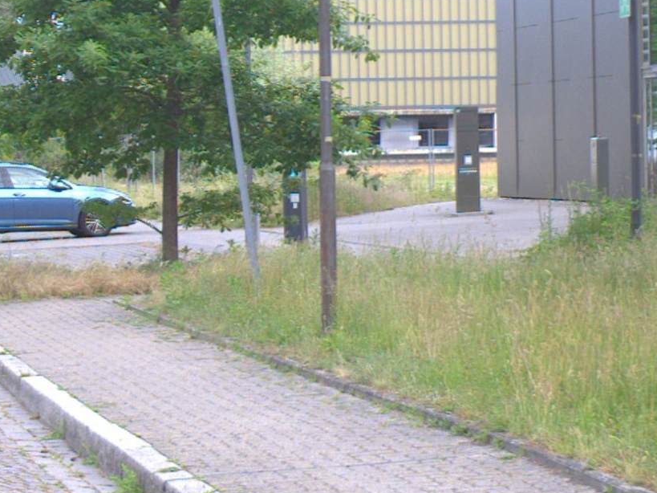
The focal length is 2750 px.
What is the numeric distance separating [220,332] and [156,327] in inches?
76.7

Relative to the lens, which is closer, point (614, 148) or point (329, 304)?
point (329, 304)

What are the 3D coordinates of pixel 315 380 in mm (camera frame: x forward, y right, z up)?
(17314, -79, -840)

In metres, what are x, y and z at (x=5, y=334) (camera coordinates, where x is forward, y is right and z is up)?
(22.99, -2.71, -0.73)

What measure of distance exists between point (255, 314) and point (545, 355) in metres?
5.72

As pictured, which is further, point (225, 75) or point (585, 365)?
point (225, 75)

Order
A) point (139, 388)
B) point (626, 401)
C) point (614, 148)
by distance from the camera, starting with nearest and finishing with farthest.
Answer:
point (626, 401), point (139, 388), point (614, 148)

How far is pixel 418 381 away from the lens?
51.9ft

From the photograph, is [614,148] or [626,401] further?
[614,148]

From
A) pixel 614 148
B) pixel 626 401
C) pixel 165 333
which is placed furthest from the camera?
pixel 614 148

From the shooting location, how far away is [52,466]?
14618mm

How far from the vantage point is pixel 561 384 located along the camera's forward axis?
14.6 m

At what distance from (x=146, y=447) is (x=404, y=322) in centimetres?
423

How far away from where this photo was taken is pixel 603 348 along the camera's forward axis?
16129 millimetres

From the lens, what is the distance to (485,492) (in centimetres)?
1174

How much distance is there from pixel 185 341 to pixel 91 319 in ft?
10.5

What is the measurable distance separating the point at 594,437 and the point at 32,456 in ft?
12.9

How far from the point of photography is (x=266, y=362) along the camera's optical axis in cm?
1897

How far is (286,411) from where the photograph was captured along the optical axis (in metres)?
15.6

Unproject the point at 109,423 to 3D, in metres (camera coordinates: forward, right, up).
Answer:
(15.43, -1.23, -0.99)

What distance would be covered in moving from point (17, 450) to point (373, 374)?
2.34m

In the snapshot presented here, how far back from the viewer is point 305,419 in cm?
1502

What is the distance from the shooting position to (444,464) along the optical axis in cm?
1266
